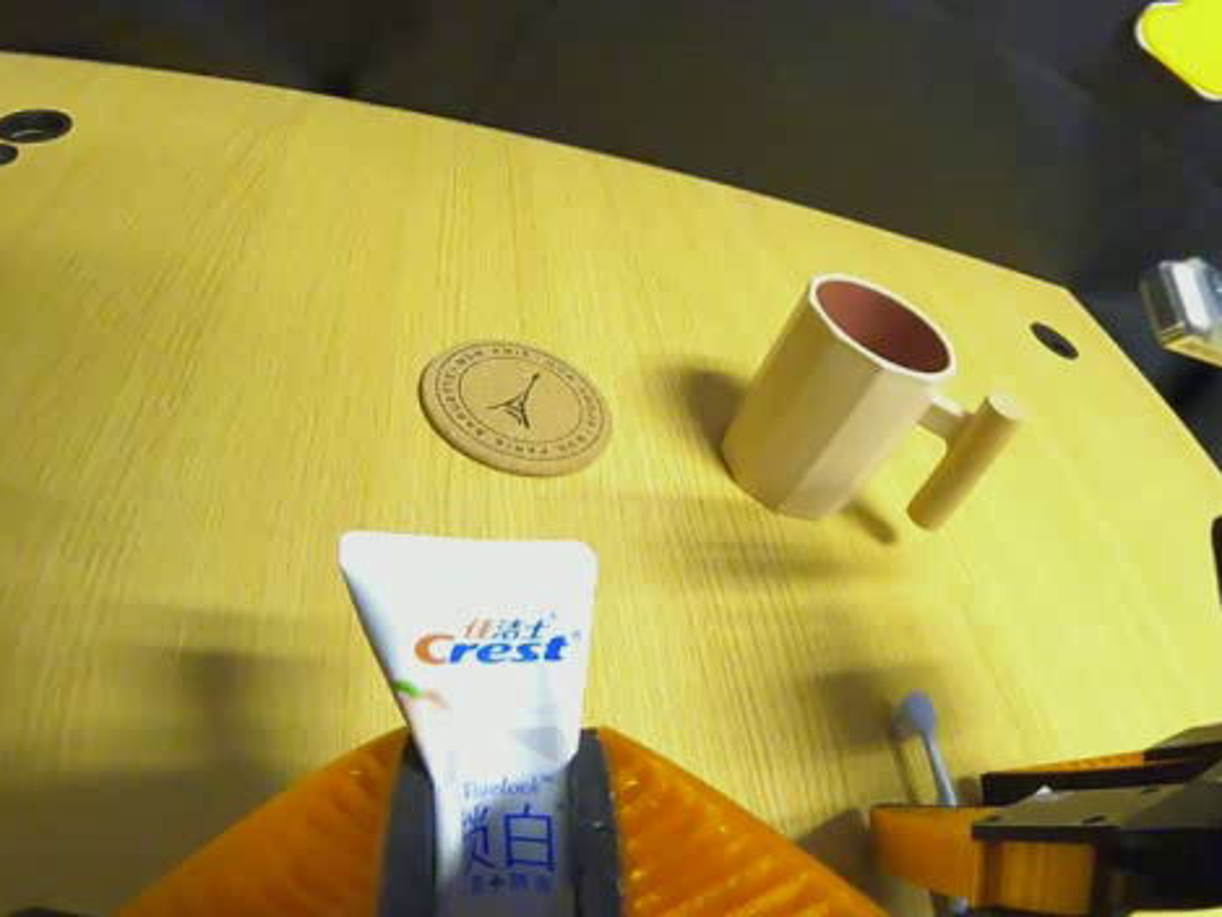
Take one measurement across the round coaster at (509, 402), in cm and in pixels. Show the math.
Actual size ≈ 9.0 cm
Edges: (431, 365), (597, 448)
Size in the image = √((597 - 431)² + (448 - 365)²) = 186 px
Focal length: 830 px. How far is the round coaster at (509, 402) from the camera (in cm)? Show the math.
Distance from the camera = focal length × actual size / size in the image = 830 × 9.0 / 186 = 40.2 cm
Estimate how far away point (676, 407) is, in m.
0.43
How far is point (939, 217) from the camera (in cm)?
68.6
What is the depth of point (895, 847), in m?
0.23
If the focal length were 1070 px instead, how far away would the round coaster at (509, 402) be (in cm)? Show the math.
Distance from the camera = focal length × actual size / size in the image = 1070 × 9.0 / 186 = 51.8 cm
